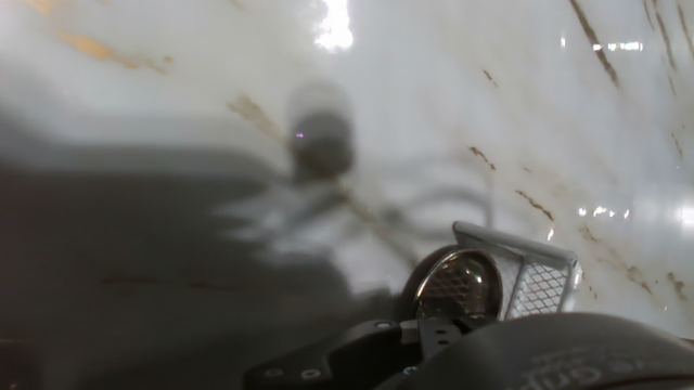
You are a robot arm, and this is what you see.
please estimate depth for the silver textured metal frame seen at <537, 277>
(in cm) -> 25.3 cm
